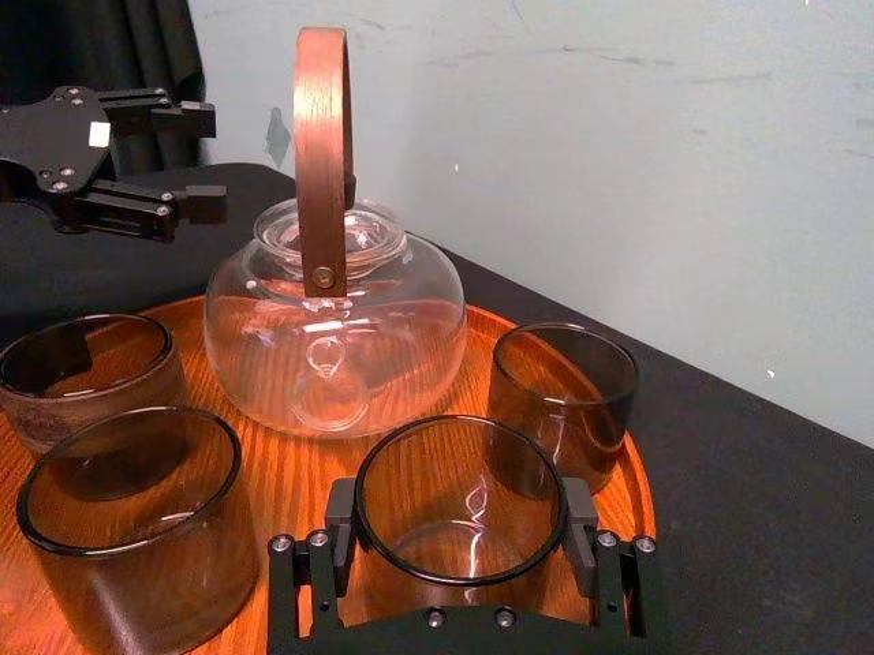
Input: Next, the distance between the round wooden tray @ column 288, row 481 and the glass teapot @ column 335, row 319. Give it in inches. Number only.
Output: 3.2
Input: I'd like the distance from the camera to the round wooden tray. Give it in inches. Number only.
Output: 10.0
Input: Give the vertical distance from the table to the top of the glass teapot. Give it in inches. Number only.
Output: 7.1
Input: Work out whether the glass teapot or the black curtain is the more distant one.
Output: black curtain
